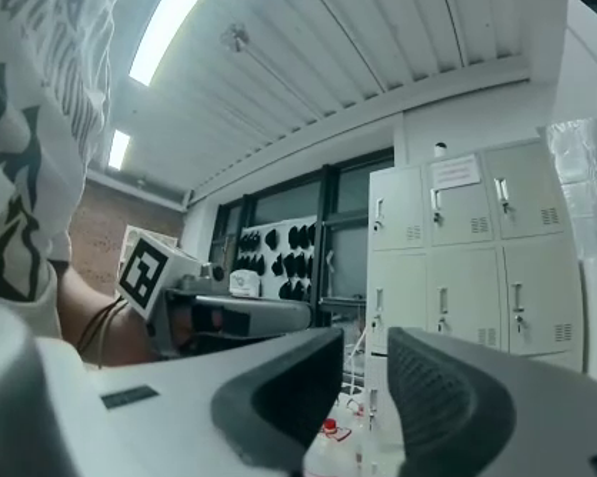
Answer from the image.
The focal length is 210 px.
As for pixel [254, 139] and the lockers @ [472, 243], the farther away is pixel [254, 139].
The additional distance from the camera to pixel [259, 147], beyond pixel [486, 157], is 2.17 m.
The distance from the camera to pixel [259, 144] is 2.78 m.
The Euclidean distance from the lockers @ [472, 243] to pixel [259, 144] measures 2.74 m.
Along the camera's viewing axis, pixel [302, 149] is 2.34 m out.
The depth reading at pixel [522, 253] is 0.52 m.
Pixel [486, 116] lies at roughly 1.01 m from the camera.
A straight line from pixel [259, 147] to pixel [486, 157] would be 2.69 m long.
